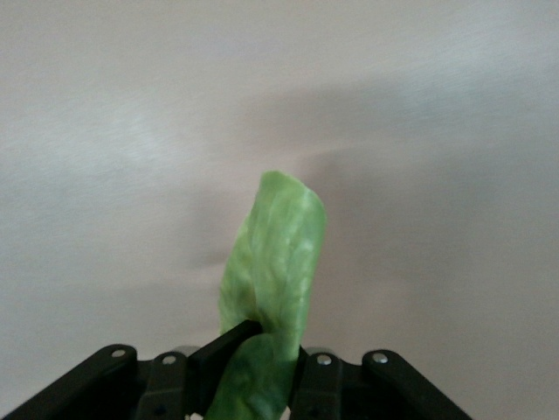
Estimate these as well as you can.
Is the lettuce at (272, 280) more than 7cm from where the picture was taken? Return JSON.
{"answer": true}
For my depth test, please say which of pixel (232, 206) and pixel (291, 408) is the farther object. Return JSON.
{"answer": "pixel (232, 206)"}
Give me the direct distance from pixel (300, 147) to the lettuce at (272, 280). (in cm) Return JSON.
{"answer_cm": 9.6}
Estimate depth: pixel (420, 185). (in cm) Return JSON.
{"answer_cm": 20.5}
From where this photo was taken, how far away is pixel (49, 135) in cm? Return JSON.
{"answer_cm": 19.0}
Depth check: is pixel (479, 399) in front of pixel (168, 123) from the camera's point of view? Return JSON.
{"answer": false}
